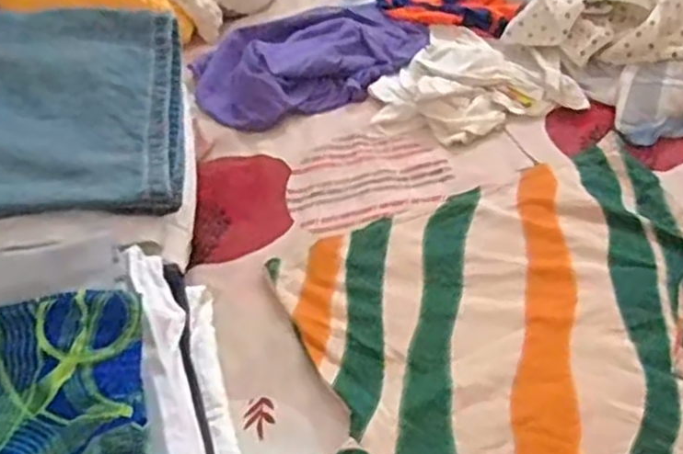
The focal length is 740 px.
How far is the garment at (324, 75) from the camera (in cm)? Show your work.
Opposite edges: (196, 102), (428, 29)
Physical size ~ 40.0 cm
Size in the image = sqrt((428 - 196)**2 + (102 - 29)**2) = 243 px
Depth = focal length * physical size / size in the image = 740 * 40.0 / 243 = 121.8 cm
